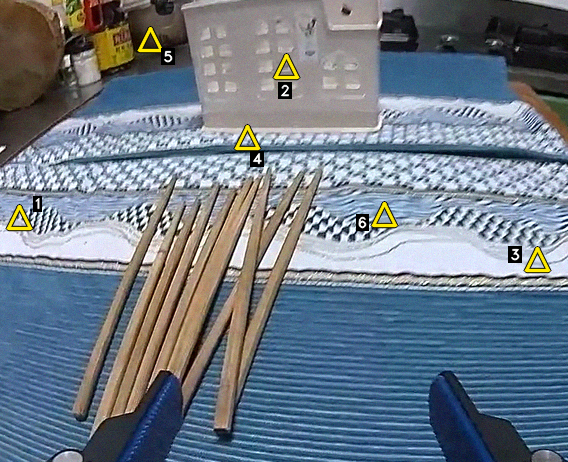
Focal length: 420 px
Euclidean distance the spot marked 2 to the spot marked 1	30.4 cm
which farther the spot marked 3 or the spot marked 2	The spot marked 2
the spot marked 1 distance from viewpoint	36.7 cm
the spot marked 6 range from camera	29.7 cm
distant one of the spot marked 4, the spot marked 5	The spot marked 5
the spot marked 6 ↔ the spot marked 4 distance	19.1 cm
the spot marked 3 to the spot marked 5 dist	115.1 cm
